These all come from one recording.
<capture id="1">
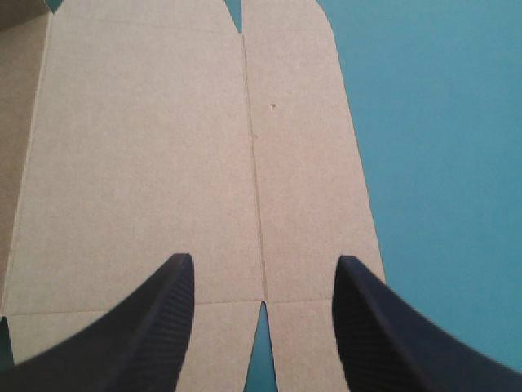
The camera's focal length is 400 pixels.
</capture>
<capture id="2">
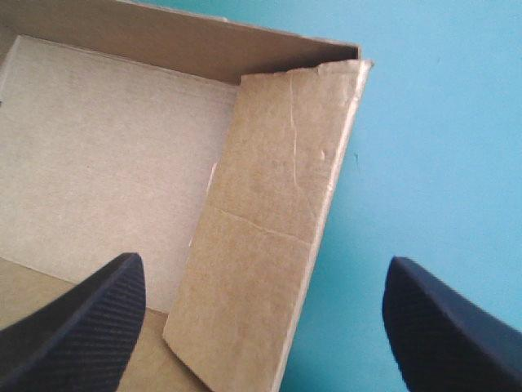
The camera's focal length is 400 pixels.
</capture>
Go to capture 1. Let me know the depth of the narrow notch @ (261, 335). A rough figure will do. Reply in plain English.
0.31 m from the camera.
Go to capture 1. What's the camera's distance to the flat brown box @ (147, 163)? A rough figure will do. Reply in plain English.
Roughly 0.35 m.
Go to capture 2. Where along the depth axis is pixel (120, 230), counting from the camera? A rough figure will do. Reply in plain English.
Roughly 0.30 m from the viewpoint.
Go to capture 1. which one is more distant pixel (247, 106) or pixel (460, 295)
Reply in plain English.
Pixel (247, 106) is the farther one.
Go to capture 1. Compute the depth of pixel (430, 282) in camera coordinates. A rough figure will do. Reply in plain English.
0.33 m or so.
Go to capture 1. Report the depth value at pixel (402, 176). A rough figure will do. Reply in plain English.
It's 0.37 m away.
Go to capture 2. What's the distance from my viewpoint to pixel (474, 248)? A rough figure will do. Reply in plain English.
I'd say 0.28 m.
